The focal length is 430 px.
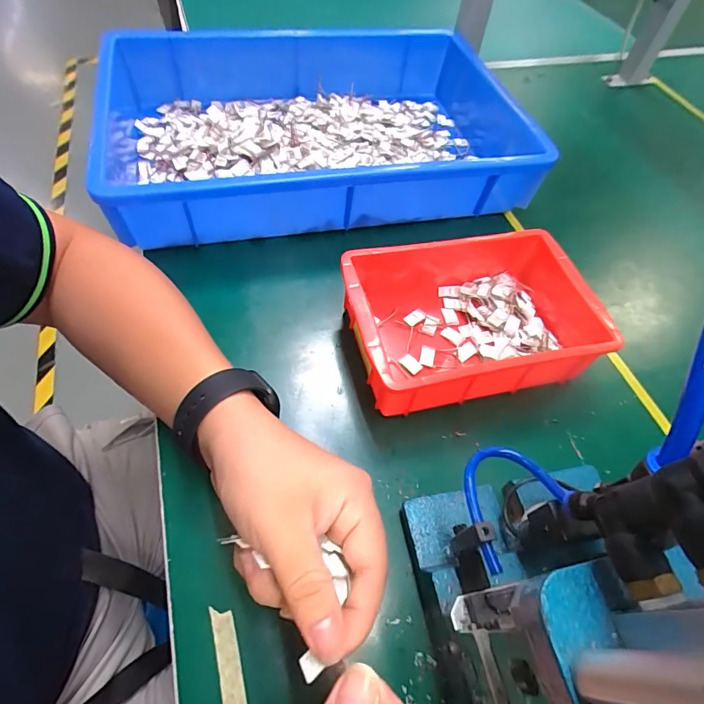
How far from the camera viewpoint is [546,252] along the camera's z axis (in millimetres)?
371

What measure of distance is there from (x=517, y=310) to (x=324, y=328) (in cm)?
17.7

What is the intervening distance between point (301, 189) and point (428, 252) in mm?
129

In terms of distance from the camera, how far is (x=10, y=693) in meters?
0.30

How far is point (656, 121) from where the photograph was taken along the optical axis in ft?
1.90

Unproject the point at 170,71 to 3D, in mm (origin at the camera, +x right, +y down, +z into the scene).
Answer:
(-204, -315, 478)

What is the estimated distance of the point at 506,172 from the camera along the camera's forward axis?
1.321 feet

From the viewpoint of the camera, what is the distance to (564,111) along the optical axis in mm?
620

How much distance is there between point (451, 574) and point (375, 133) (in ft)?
1.45

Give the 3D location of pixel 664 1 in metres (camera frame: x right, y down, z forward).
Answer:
(0.400, -0.449, 0.545)

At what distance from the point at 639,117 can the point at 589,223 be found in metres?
0.23

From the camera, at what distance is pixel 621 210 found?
488 mm

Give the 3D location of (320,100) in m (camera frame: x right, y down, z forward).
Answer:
(-0.039, -0.304, 0.515)

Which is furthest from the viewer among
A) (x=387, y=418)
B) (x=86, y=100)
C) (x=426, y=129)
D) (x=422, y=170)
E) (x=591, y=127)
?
(x=86, y=100)

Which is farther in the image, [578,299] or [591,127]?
[591,127]

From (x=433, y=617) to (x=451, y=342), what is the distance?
208 millimetres

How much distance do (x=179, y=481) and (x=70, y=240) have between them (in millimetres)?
187

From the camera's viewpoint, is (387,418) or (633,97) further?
(633,97)

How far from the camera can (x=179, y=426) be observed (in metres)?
0.25

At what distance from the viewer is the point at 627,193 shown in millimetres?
495

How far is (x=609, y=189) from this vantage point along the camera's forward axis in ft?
1.63

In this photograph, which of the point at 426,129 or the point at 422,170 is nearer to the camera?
the point at 422,170

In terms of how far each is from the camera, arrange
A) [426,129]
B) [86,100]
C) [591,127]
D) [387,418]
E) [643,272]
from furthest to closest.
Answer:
[86,100]
[591,127]
[426,129]
[643,272]
[387,418]
